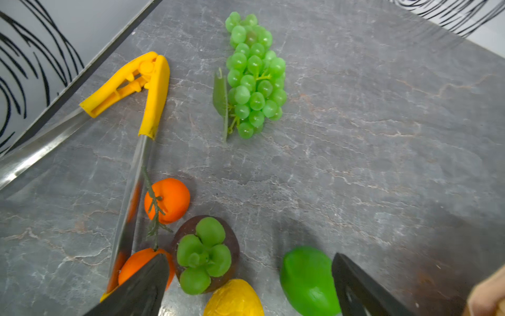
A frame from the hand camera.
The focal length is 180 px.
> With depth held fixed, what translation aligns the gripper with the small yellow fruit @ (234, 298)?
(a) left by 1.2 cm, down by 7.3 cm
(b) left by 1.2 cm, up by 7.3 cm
a
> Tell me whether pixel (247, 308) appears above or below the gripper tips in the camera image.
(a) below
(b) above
a
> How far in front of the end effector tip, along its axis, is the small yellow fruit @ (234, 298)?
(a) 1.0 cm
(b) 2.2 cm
b
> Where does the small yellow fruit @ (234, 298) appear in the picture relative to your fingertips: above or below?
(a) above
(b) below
b
